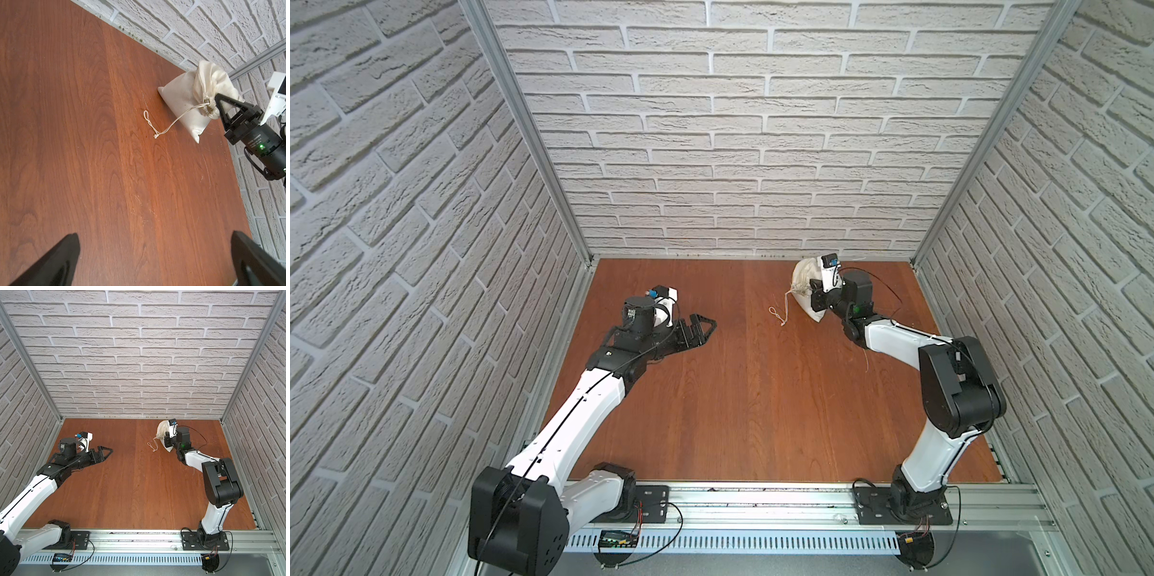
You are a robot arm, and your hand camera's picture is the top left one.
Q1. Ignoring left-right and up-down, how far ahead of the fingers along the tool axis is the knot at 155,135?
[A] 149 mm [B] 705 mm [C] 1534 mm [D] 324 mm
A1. D

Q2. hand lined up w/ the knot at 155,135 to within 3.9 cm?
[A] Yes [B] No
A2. B

